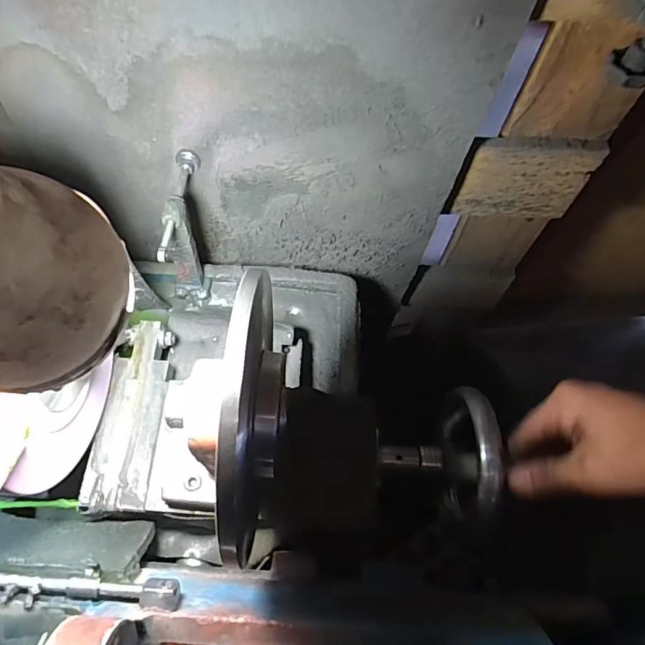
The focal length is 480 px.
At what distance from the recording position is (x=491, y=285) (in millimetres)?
725

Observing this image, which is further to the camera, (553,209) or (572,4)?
(553,209)

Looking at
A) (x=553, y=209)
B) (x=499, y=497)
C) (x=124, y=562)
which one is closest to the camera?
(x=124, y=562)

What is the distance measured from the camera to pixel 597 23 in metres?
0.407

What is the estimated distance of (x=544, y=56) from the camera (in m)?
0.441

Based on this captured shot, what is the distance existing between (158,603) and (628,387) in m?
1.184

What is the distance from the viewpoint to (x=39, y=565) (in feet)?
1.019

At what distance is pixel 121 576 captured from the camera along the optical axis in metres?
0.313

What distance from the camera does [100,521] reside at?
1.241ft

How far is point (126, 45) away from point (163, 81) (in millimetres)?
38

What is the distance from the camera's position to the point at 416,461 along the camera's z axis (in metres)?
0.407

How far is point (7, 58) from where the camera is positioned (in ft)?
1.319

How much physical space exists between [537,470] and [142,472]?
30.3 cm

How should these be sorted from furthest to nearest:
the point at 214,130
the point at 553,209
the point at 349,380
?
the point at 553,209
the point at 349,380
the point at 214,130

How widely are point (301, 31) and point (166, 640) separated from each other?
438 mm

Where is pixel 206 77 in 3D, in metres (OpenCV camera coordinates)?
(-0.101, -0.209, 0.417)

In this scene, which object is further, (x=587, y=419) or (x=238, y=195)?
(x=238, y=195)

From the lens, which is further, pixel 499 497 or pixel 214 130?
pixel 214 130

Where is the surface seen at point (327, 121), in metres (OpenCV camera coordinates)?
(0.002, -0.182, 0.450)

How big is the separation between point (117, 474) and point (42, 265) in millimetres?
297

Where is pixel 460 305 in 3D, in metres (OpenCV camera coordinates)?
(0.209, -0.024, 0.759)

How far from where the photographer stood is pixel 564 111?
1.582ft

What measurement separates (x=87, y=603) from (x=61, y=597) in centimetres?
1.7
